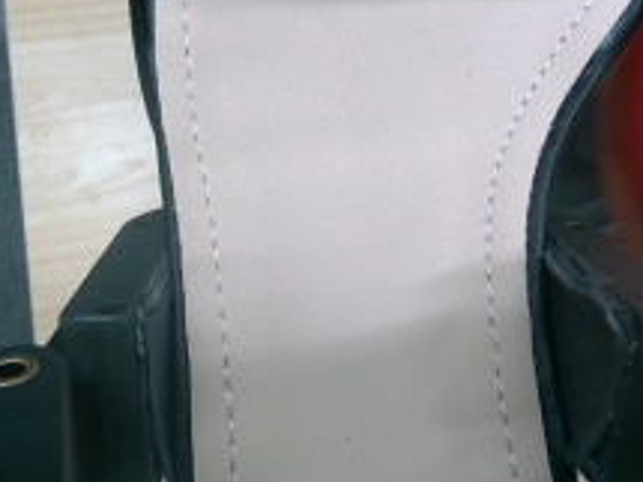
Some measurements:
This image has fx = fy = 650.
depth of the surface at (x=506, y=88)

0.092 m.

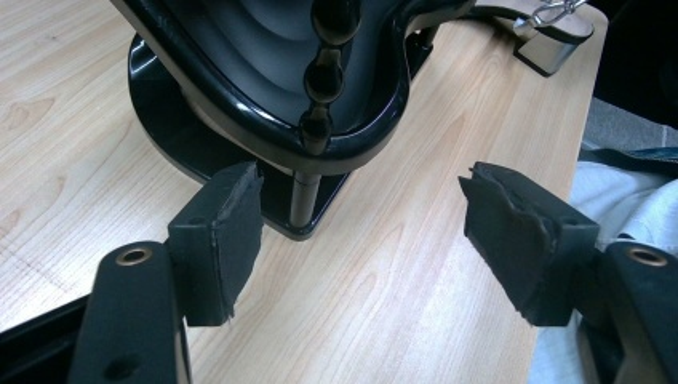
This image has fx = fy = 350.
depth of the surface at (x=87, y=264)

0.224 m.

